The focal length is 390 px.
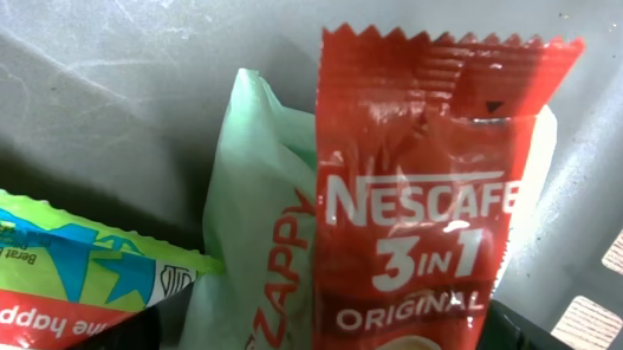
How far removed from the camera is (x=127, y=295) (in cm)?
7.6

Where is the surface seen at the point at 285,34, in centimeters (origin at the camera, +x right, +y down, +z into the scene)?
(-0.6, -3.3, 9.0)

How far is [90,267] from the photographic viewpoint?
0.07 m

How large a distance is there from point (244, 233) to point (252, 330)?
0.02 meters

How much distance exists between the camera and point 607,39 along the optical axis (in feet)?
0.36

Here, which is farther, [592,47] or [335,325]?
[592,47]

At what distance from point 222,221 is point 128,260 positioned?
0.065 ft

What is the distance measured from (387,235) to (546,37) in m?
0.09

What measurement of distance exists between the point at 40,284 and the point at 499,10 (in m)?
0.12

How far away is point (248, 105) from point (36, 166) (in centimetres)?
4.8

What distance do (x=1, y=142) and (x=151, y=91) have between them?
32 millimetres

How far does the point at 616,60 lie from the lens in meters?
0.11

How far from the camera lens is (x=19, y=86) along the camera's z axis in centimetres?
8.0

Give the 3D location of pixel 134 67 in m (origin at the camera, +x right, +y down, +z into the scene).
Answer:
(-0.039, -0.023, 0.084)

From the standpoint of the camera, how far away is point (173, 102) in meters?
0.09

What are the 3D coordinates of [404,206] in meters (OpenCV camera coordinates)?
(0.015, 0.005, 0.060)

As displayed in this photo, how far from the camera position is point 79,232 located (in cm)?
6.8

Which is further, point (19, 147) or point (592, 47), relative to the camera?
point (592, 47)

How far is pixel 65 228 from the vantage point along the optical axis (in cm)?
6.7

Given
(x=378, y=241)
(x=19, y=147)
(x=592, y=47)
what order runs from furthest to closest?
(x=592, y=47) > (x=19, y=147) > (x=378, y=241)

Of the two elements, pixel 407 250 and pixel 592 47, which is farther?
pixel 592 47

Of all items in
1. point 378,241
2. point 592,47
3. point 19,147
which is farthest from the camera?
point 592,47

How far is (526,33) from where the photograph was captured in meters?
0.10
